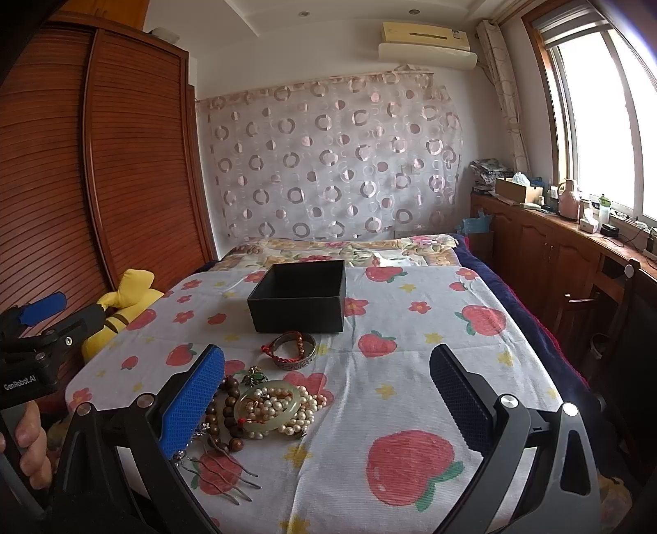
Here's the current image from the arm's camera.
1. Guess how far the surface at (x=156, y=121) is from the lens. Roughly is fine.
85 centimeters
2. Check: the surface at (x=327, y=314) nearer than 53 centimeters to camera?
Yes
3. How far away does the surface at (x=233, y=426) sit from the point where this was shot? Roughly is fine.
20 centimeters
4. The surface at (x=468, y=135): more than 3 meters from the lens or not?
No
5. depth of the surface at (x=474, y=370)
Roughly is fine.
24 centimeters
